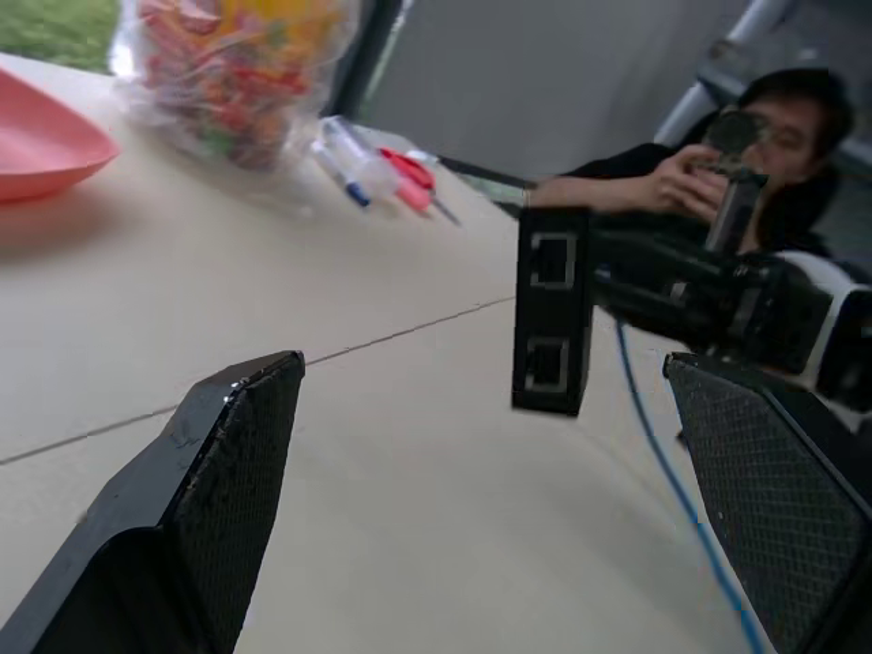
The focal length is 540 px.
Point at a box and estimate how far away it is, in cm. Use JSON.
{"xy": [552, 311], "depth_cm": 15.4}
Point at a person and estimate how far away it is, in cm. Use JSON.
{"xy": [796, 120], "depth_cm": 94.3}
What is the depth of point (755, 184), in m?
0.245
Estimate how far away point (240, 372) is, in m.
0.084
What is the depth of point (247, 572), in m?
0.075
